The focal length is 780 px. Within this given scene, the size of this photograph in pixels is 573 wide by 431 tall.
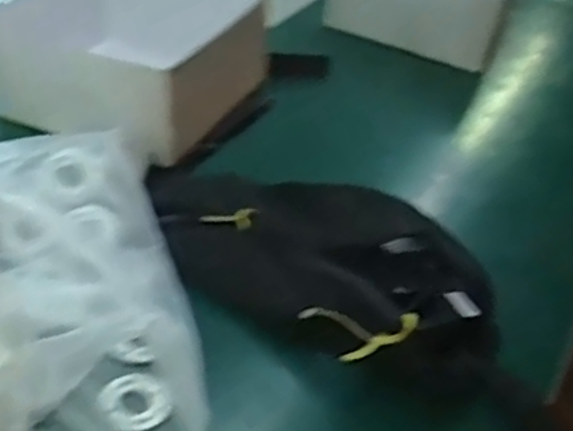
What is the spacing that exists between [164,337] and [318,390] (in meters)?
0.13

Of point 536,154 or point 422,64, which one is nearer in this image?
point 536,154

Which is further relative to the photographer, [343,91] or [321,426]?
[343,91]

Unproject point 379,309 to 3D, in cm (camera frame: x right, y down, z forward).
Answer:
(6.3, 6.3, 52.8)

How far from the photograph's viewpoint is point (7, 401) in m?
0.43

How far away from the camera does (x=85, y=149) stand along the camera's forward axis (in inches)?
24.98

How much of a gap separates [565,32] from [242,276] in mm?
952

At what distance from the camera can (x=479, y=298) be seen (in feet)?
1.91

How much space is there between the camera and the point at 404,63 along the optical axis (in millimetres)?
961

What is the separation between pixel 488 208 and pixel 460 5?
228mm

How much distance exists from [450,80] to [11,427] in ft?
2.26

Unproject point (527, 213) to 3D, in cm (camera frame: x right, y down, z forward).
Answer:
(25.1, -0.2, 83.1)

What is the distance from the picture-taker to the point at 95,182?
61.2 centimetres

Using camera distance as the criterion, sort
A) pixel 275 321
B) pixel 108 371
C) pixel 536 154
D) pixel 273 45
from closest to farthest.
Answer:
pixel 108 371 < pixel 275 321 < pixel 536 154 < pixel 273 45

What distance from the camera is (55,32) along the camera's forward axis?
3.086 feet

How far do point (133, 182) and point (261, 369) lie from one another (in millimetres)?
173

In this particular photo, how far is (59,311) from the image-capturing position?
0.55m

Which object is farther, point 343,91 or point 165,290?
point 343,91

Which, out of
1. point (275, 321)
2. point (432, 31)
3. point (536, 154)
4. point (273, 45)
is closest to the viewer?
point (275, 321)

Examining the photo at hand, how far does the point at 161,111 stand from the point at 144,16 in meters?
0.24

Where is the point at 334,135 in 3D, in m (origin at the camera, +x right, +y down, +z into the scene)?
(0.062, -0.104, 1.026)

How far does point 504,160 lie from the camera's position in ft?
2.84

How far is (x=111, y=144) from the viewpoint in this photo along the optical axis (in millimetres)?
620
